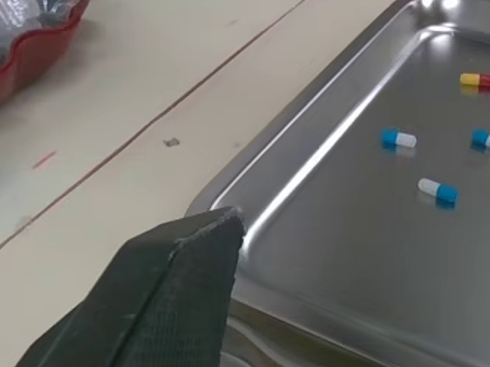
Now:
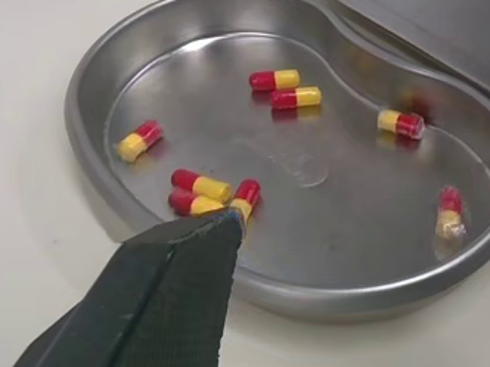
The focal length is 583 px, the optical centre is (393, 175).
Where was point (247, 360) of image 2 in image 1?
out of view
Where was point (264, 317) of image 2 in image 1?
out of view
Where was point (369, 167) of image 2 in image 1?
out of view
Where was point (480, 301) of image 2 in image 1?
out of view
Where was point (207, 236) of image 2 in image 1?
on the gripper
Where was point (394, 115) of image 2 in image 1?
out of view
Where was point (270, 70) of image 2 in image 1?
out of view
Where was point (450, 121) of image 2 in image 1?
out of view
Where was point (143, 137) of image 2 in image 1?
out of view
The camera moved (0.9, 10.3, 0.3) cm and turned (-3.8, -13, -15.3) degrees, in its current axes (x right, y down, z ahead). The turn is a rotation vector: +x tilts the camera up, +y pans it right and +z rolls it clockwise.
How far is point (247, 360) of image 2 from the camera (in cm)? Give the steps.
In image 1: out of view, so can't triangulate
Depth ~ 15.7 cm
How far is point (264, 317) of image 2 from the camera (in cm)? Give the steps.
In image 1: out of view, so can't triangulate
Depth ~ 16.7 cm
